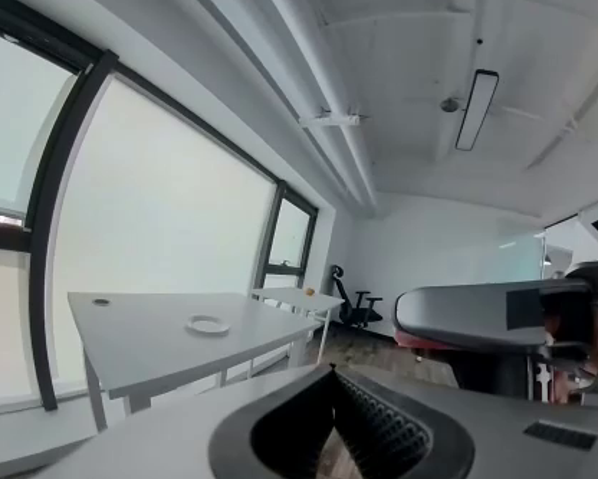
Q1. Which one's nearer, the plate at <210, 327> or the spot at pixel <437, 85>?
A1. The closer one is the plate at <210, 327>.

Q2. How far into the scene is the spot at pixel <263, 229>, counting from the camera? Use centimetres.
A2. Its depth is about 217.1 centimetres.

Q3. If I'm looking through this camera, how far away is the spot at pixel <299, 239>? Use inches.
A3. Estimated at 110.6 inches.

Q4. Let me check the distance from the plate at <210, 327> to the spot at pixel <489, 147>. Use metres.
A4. Straight line: 3.896 metres.

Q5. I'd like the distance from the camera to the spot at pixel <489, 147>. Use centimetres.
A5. The depth is 236.9 centimetres.

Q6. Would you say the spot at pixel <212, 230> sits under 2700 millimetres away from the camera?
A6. yes

